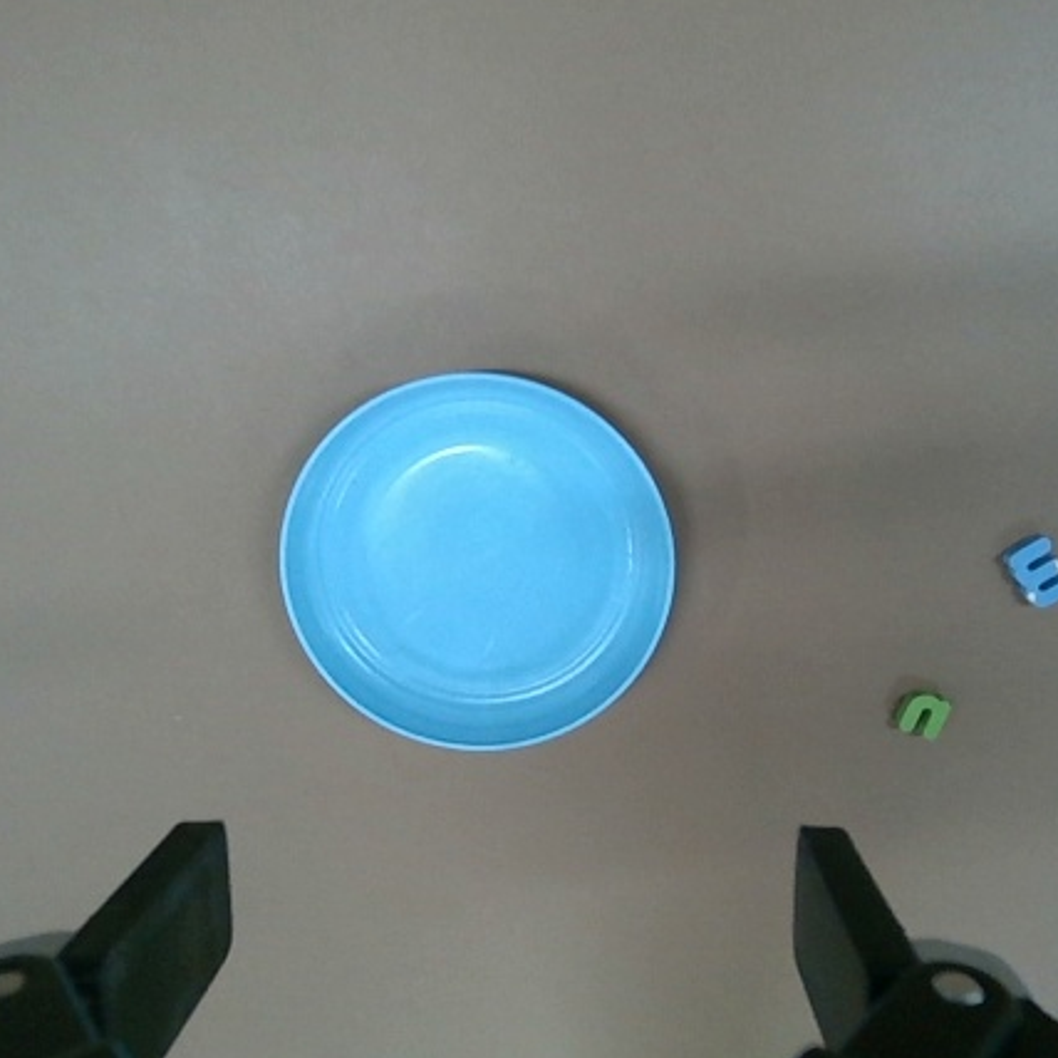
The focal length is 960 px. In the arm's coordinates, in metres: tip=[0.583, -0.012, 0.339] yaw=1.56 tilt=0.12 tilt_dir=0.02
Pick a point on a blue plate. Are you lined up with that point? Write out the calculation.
Blue plate: pixel (479, 543)
Spot straight below the gripper: (549, 502)
Error right in the image ≈ -0.038 m
Error up in the image ≈ -0.021 m
Image right, in the arm's axes = (cos(yaw), sin(yaw)) = (cos(1.56), sin(1.56)) = (0.011, 1.000)
Image up, in the arm's axes = (-sin(yaw), cos(yaw)) = (-1.000, 0.011)
Move = error right * image right + error up * image up = -0.038 * (0.011, 1.000) + (-0.021) * (-1.000, 0.011) = (0.021, -0.038) m
New position = tip + move = (0.583, -0.012) + (0.021, -0.038) = (0.604, -0.050) m
Distance to move = sqrt(0.021^2 + (-0.038)^2) = 0.043 m
Lined up (within 0.02 m)? 0.043 >= 0.02, so no
